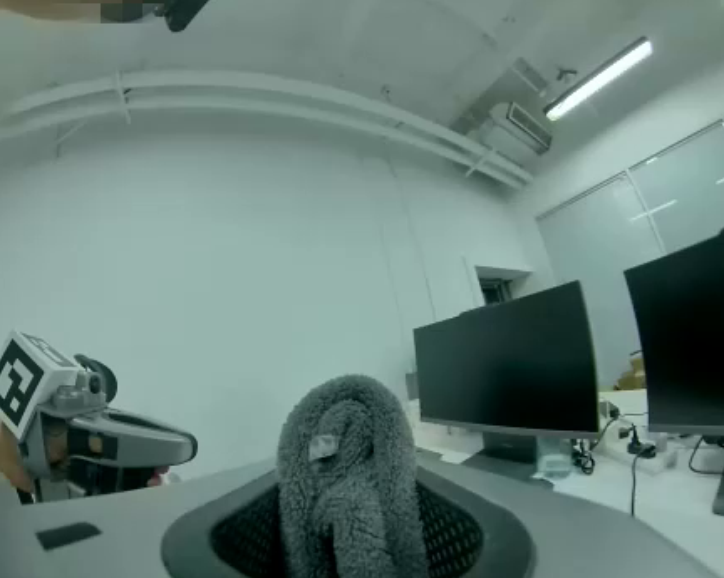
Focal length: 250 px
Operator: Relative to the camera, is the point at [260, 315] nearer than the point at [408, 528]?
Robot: no
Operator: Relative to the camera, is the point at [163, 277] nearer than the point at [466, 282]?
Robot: yes
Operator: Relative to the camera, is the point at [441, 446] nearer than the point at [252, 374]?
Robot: yes
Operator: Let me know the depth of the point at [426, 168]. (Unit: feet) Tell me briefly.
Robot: Its depth is about 8.2 feet.
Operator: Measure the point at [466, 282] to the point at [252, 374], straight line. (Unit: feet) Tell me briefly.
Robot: ~6.1 feet
